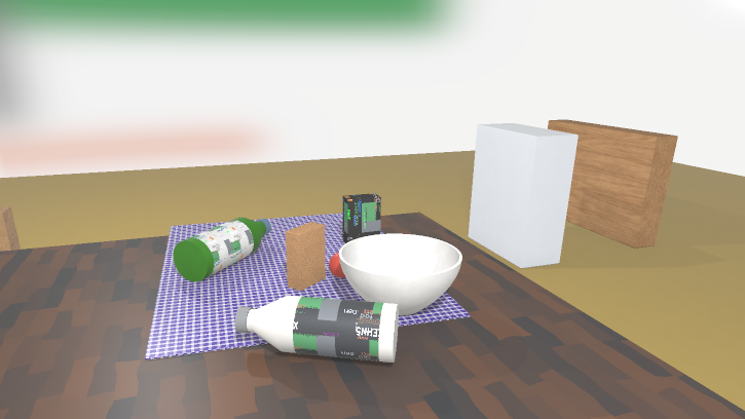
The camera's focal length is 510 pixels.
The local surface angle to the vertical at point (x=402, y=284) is 12 deg.
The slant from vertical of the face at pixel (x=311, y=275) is 0 deg.
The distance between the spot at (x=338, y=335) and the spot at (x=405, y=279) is 4.4 inches.
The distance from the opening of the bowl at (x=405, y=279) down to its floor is 2.6 inches.
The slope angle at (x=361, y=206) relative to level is 90 deg.
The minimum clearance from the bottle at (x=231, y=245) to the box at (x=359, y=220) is 5.1 inches.
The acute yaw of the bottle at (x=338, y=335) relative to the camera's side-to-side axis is 8 deg.
